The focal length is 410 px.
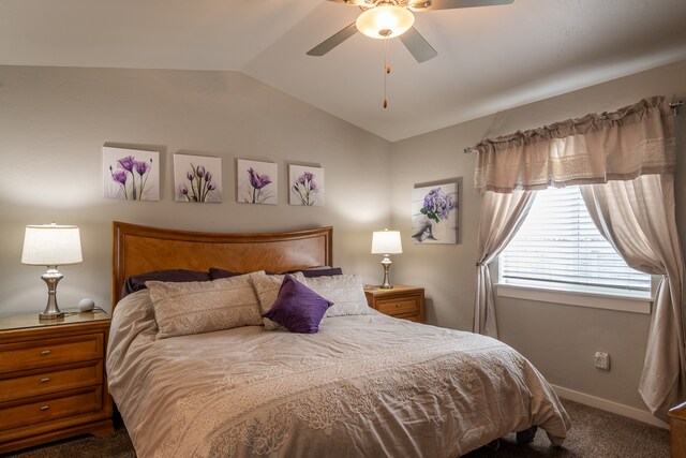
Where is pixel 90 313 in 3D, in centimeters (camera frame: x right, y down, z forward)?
(-178, 60, 288)

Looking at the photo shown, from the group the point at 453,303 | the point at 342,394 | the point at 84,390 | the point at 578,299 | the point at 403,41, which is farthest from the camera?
the point at 453,303

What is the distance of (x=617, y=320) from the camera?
2957 millimetres

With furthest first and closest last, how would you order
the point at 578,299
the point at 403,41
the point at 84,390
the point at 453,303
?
the point at 453,303
the point at 578,299
the point at 84,390
the point at 403,41

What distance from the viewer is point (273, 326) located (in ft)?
8.91

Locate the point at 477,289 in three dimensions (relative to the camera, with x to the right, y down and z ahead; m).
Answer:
(1.24, 0.55, 3.76)

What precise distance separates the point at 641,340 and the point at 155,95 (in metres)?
4.14

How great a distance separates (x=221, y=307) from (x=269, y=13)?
1.97 meters

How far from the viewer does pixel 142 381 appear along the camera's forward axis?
2057 mm

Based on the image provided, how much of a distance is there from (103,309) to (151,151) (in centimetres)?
131

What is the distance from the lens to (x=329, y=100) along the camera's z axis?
409 centimetres

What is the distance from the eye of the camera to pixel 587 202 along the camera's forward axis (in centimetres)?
305

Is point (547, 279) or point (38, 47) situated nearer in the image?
point (38, 47)

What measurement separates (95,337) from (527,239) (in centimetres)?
344

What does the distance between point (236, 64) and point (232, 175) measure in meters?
0.98

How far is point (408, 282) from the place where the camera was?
15.4 feet

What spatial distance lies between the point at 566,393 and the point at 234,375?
108 inches

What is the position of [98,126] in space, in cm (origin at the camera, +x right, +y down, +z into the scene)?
(-190, -80, 317)

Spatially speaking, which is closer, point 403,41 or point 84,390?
point 403,41

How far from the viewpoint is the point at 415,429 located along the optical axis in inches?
69.6

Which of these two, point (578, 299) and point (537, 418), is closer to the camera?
point (537, 418)

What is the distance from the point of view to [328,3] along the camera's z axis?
2641 millimetres

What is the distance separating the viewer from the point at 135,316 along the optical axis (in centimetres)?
261
